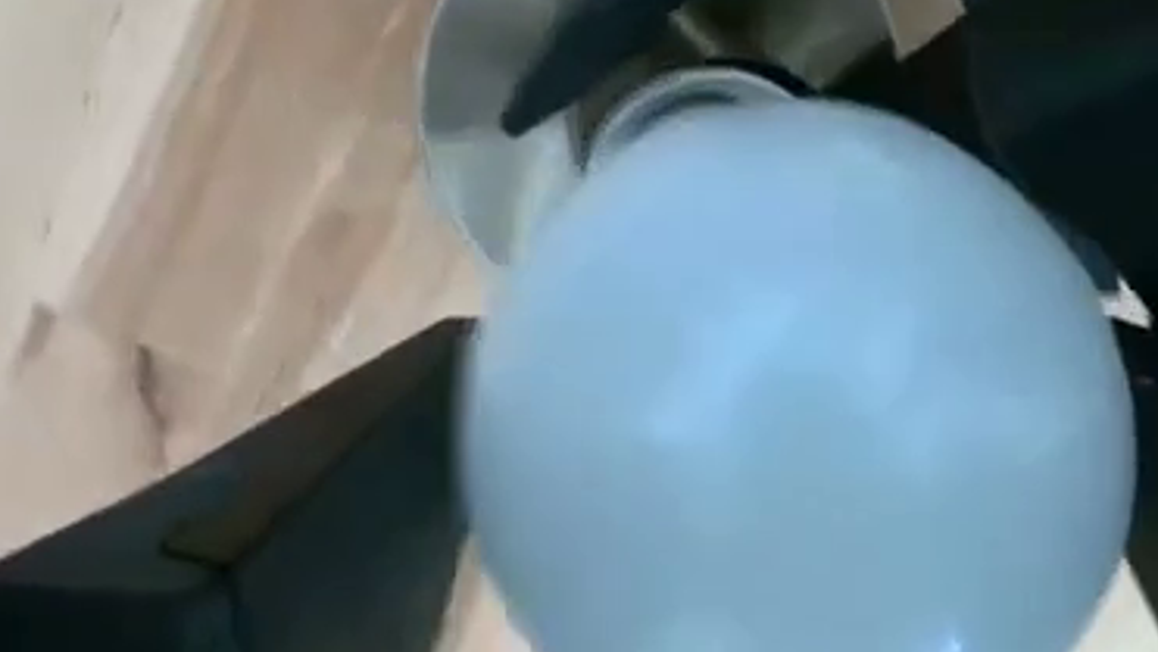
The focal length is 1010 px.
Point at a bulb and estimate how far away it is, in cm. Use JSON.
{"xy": [794, 413], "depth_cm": 7.8}
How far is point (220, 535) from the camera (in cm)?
6.1
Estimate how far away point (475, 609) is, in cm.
21.7
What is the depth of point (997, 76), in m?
0.091
